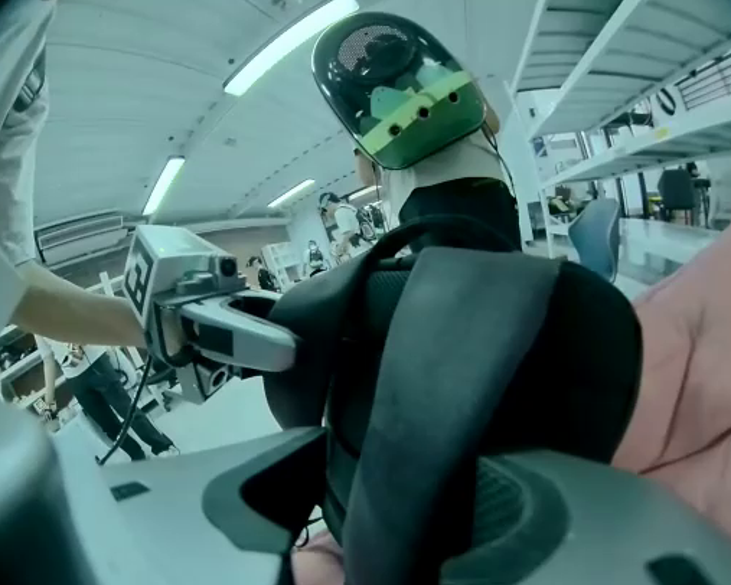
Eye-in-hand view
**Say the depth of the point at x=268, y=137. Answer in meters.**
Looks like 2.812m.

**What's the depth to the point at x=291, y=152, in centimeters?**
The camera is 345.9cm from the point at x=291, y=152.

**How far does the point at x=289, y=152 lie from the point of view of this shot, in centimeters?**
Roughly 342.5cm from the viewpoint.

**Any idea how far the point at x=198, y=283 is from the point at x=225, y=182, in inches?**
180.3in or so.

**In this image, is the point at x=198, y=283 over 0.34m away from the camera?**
No

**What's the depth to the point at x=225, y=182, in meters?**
Depth: 3.502m.

